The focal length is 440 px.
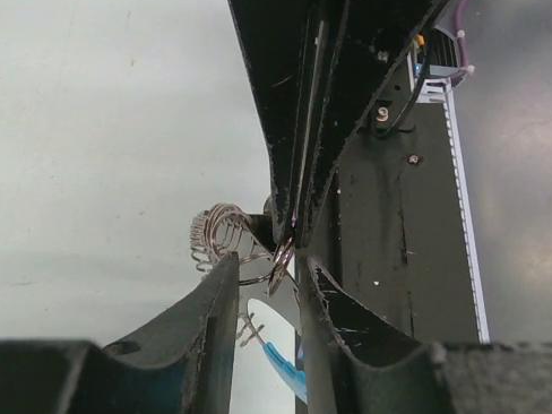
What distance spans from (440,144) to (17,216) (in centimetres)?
39.9

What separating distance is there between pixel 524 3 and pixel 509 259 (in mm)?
333

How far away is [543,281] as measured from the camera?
0.40m

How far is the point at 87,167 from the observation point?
15.62 inches

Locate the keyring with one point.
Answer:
(282,262)

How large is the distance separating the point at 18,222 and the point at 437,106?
0.41 m

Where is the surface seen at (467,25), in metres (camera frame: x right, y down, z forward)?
(0.223, -0.211, 0.513)

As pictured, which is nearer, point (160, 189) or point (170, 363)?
point (170, 363)

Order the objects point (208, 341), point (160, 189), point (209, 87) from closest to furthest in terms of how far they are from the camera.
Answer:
point (208, 341) < point (160, 189) < point (209, 87)

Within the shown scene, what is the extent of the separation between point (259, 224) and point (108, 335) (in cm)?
23.3

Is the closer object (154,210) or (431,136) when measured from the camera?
(154,210)

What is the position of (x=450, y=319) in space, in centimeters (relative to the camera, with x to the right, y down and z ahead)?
(15.0, 9.6, 37.7)

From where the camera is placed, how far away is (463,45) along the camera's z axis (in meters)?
0.49

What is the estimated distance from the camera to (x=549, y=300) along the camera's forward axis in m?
0.40

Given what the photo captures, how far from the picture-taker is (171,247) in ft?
1.24

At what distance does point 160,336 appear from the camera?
0.08 metres

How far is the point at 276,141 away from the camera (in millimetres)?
126

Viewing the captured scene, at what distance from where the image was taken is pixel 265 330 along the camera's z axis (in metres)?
0.36
